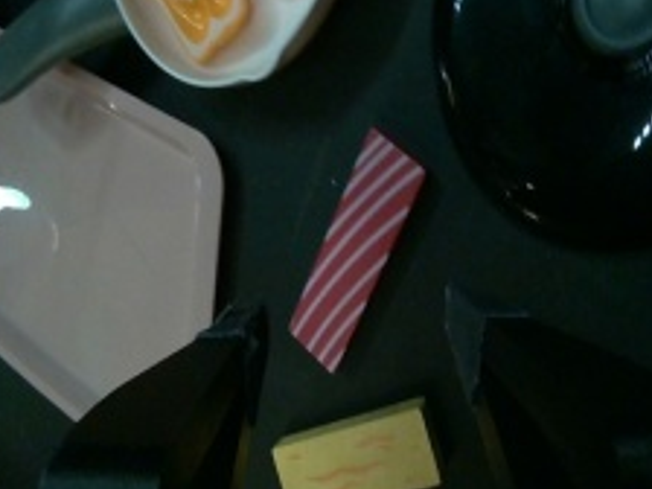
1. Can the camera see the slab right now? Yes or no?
yes
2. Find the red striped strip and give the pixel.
(x=359, y=243)
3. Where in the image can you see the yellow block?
(x=359, y=458)
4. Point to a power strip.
I don't see a power strip.
